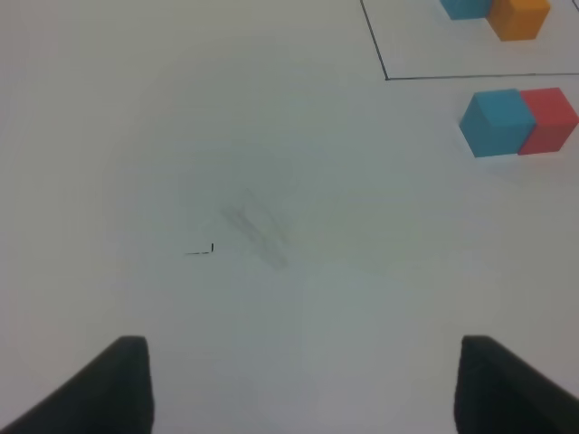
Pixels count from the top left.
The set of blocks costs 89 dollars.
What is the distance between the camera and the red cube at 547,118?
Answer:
0.437 m.
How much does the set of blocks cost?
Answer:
89 dollars
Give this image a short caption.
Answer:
Colored cubes on a pale surface
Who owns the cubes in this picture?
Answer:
Can't tell from the photo.
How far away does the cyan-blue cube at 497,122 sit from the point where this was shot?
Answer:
0.432 m.
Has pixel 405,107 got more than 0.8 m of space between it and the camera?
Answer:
No.
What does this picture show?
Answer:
A few colored cubes sit toward the upper right of a mostly bare, pale surface, with dark, blurry gripper tips at the bottom edge.
